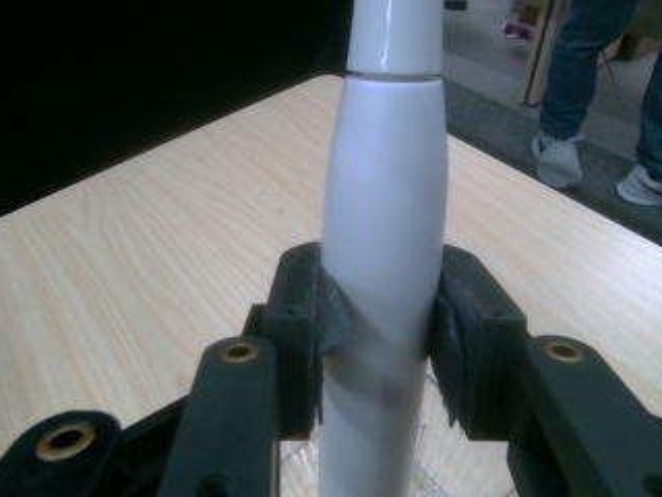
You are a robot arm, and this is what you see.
Q1. What distance separates pixel x=290, y=268 from the camera in millimeters? A rough figure will do. Use a full sentence.
A1. Seen from the camera, pixel x=290, y=268 lies at a depth of 90 mm.

Q2. Work out how far pixel x=580, y=52 is from the spot at x=381, y=239. Report lengths in millimeters. A rough figure will do. Use a full sentence.
A2. distance from pixel x=580, y=52 to the spot at x=381, y=239 is roughly 1190 mm

Q3. Tell which is farther away: pixel x=334, y=435 or pixel x=512, y=243. Use a full sentence.
A3. Of pixel x=334, y=435 and pixel x=512, y=243, the one with the larger depth is pixel x=512, y=243.

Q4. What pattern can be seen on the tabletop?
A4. The tabletop has a light wood-grain pattern.

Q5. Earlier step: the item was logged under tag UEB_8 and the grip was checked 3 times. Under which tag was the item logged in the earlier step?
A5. The item was logged under tag UEB_8.

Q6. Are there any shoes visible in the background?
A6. Yes, a pair of light-coloured shoes is visible in the background.

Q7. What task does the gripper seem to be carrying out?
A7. It seems to be grasping a long, smooth white object at a table.

Q8. So how much further back is pixel x=580, y=52 than the spot at x=381, y=239, then in millimeters? A rough figure will do. Use a full sentence.
A8. With the spot at x=381, y=239 set to zero depth, pixel x=580, y=52 sits at 945 mm.

